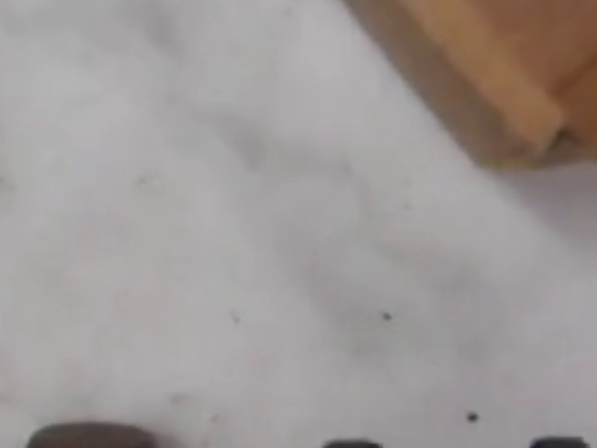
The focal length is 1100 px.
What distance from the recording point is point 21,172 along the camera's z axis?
14.6 centimetres

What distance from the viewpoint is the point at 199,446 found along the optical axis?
5.72 inches

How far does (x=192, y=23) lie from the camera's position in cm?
14.8

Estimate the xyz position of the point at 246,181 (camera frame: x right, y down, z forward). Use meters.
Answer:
(-0.007, -0.006, 0.147)

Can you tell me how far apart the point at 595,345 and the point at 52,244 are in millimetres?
73

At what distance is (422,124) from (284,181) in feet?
0.07

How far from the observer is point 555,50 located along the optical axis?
148mm

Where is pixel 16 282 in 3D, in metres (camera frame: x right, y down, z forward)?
(-0.035, 0.007, 0.145)

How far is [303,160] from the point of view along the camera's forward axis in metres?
0.15

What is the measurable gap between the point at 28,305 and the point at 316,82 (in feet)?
0.15

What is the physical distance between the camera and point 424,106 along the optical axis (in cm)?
14.9

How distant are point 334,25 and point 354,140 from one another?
0.051ft

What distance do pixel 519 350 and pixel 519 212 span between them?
0.062 ft

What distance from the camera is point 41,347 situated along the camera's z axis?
0.476 ft

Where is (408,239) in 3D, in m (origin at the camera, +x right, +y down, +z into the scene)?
(0.015, 0.002, 0.148)

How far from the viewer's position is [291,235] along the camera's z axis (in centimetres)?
14.7

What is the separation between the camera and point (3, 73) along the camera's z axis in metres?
0.15
